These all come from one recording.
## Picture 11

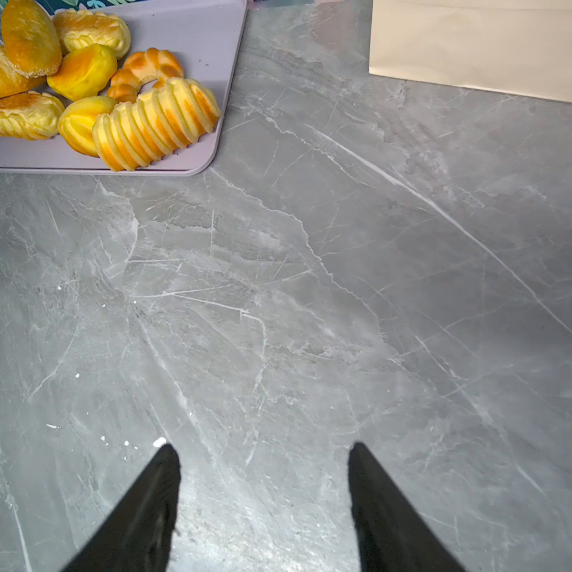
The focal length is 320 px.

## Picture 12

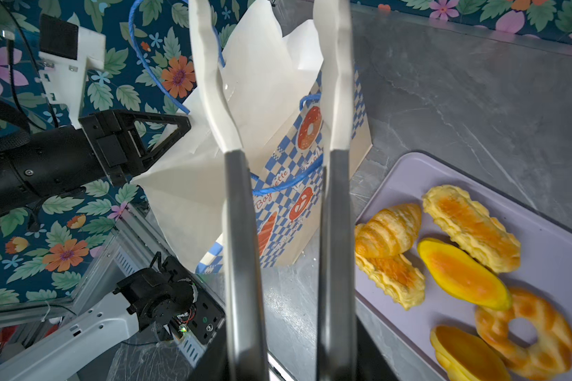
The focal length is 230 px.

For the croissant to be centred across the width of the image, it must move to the left.
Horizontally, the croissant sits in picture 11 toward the left.
